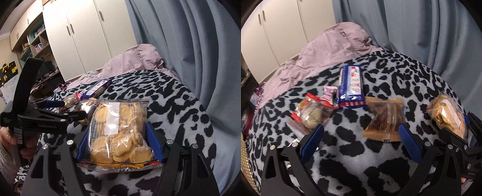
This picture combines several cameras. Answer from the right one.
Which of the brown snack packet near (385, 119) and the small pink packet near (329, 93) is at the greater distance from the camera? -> the small pink packet
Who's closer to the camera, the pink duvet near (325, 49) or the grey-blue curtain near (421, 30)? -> the grey-blue curtain
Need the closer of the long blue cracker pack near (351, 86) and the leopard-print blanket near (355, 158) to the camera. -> the leopard-print blanket
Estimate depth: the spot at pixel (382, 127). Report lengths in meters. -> 0.117 m
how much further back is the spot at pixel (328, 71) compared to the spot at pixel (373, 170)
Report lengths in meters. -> 0.139 m
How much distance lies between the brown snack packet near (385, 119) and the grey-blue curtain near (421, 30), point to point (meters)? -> 0.372 m
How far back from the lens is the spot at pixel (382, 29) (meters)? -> 0.490 m
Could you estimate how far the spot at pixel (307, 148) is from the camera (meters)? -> 0.064 m
